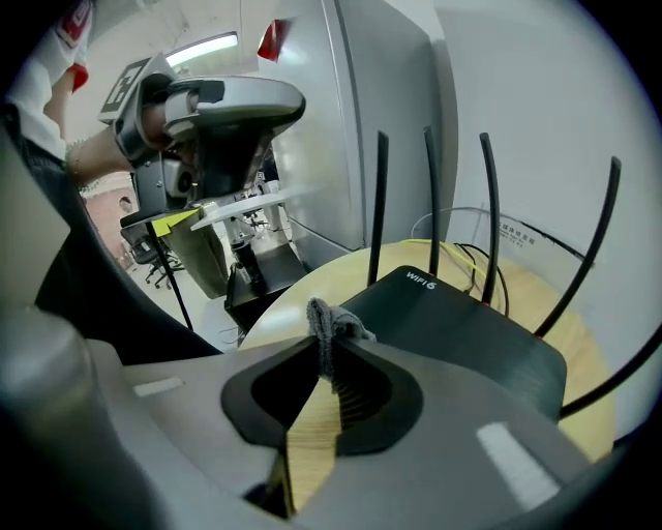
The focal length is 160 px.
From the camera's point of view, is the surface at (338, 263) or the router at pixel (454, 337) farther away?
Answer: the surface at (338, 263)
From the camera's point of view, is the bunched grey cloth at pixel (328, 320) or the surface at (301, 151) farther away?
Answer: the surface at (301, 151)
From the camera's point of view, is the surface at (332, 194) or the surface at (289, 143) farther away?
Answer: the surface at (289, 143)
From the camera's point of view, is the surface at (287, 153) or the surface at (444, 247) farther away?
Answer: the surface at (287, 153)
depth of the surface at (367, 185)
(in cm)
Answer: ~34.3 cm
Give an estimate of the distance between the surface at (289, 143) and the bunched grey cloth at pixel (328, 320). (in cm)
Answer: ~57.1 cm
